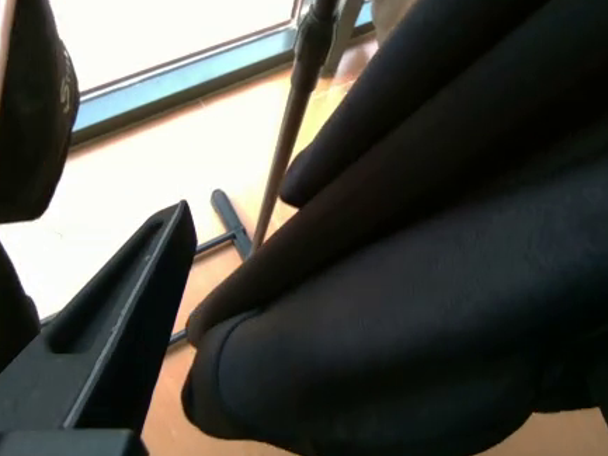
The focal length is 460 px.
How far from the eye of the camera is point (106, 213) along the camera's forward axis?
1.056m

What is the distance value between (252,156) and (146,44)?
0.340m

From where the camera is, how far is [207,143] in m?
1.148

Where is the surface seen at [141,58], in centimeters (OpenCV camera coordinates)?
(-36.4, -38.4, 105.1)

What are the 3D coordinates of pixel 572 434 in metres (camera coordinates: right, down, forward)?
(0.700, 0.538, 1.119)

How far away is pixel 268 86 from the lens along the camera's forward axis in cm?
122.2

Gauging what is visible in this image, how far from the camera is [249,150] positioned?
1.164 metres

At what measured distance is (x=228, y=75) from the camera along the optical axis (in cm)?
113.4

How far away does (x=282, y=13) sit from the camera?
3.867 ft

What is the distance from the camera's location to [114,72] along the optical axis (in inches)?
41.02

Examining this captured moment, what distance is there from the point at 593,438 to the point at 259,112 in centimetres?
122.4

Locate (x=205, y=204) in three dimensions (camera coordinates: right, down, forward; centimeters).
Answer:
(-23.1, -5.7, 110.8)

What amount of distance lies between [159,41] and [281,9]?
324 mm

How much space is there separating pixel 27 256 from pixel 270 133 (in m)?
0.620

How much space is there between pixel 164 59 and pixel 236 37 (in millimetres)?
190

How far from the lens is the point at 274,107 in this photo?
121.1cm

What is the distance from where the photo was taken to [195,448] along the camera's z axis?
0.959 m

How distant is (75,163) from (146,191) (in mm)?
171
